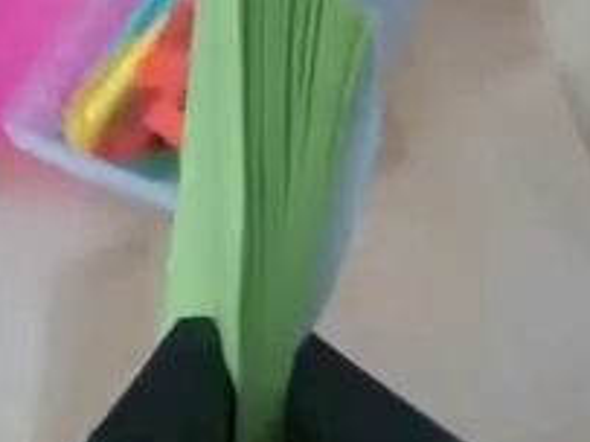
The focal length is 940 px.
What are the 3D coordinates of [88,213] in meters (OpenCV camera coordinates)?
(-0.078, -0.003, 0.348)

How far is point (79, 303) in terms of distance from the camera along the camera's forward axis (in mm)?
323

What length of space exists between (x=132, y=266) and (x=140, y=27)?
0.294ft

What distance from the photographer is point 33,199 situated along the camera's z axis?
1.230 ft

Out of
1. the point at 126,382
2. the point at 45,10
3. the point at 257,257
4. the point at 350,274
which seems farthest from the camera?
the point at 45,10

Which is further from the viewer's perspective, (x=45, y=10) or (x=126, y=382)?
(x=45, y=10)

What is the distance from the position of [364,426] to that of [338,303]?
0.601 ft

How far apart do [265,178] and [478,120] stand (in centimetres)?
17.8

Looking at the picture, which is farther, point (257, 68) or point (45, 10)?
point (45, 10)

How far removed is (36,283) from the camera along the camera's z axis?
1.125 feet

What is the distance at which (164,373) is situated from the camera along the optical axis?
0.09 metres

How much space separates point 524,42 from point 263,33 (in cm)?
18.6

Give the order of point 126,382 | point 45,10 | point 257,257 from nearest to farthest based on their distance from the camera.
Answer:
point 257,257 → point 126,382 → point 45,10

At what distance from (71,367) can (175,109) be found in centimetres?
9.3

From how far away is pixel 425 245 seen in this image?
258mm

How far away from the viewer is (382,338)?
249 millimetres

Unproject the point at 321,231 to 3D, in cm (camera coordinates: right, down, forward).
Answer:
(0.2, 0.1, 10.4)

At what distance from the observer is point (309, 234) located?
103 millimetres

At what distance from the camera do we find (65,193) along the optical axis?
1.195 feet

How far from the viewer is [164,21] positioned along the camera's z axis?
328 mm

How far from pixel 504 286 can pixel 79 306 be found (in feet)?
0.49

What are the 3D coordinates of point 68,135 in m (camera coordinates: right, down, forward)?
(-0.085, -0.032, 0.342)
